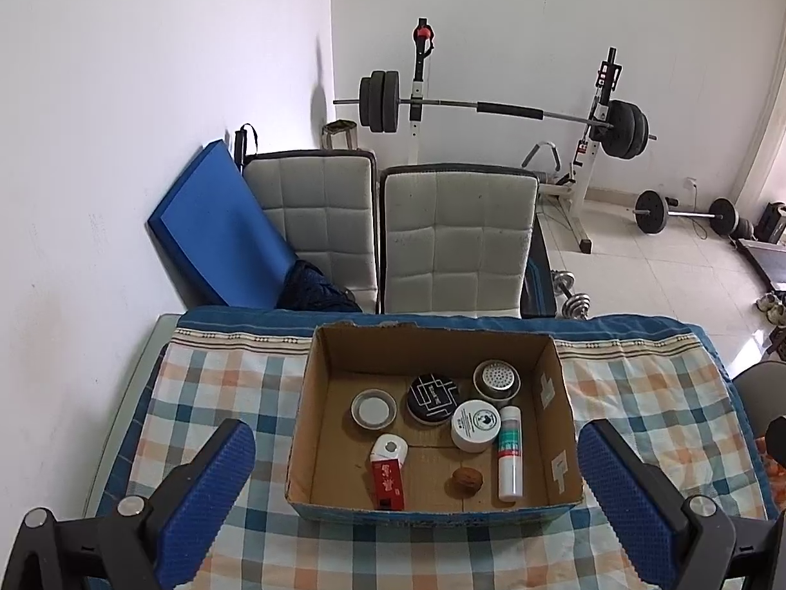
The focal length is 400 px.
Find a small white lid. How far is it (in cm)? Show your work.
Location: (374, 407)
Edge pixels: (350, 410), (396, 410)
Apparent size = 396 − 350 = 46 px
Real size ≈ 6.2 cm
Distance from the camera = focal length × real size / apparent size = 400 × 6.2 / 46 = 53.9 cm
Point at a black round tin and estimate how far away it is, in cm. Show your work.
Location: (432, 398)
Edge pixels: (406, 400), (458, 400)
Apparent size = 458 − 406 = 52 px
Real size ≈ 7.2 cm
Distance from the camera = focal length × real size / apparent size = 400 × 7.2 / 52 = 55.4 cm
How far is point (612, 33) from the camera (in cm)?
158.9
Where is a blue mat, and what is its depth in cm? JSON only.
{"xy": [218, 229], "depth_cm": 79.2}
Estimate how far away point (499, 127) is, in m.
2.063
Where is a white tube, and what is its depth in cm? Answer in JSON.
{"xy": [509, 461], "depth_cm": 47.5}
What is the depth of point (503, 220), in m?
0.938
